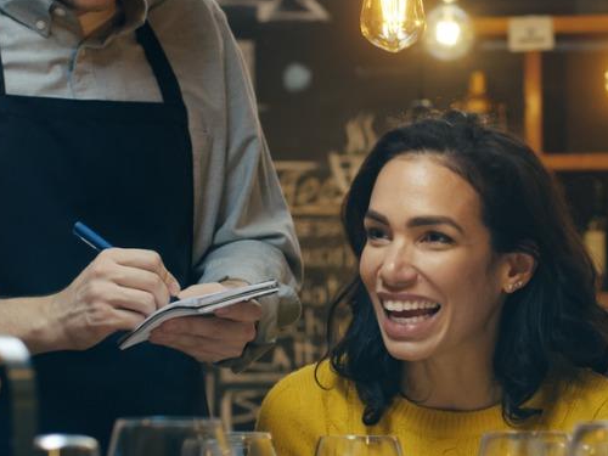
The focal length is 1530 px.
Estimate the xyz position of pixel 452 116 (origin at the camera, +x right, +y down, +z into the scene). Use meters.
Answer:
(0.28, -0.21, 2.83)

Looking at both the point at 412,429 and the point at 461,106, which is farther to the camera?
the point at 461,106

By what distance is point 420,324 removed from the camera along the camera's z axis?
2627 millimetres

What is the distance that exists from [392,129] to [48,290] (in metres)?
0.76

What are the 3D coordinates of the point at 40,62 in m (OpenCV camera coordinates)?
(-0.42, -0.26, 2.47)

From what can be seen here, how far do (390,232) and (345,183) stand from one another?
2773 millimetres

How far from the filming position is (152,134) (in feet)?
8.20

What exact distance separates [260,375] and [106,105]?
3073mm

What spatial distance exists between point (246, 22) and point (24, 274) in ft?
10.5

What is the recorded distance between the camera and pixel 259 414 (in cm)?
261

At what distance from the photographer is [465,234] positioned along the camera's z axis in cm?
270

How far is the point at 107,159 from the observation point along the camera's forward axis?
97.4 inches

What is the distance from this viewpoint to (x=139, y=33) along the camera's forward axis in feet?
8.36

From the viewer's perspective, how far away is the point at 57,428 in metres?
2.40

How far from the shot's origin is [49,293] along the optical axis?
2.45m

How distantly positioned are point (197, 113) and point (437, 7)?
259 centimetres

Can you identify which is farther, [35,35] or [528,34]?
[528,34]

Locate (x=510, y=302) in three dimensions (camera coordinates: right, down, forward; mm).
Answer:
(376, 136, 2777)

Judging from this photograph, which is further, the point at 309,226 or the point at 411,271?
the point at 309,226

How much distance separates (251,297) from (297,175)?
339 cm

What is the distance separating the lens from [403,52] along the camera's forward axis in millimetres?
5479
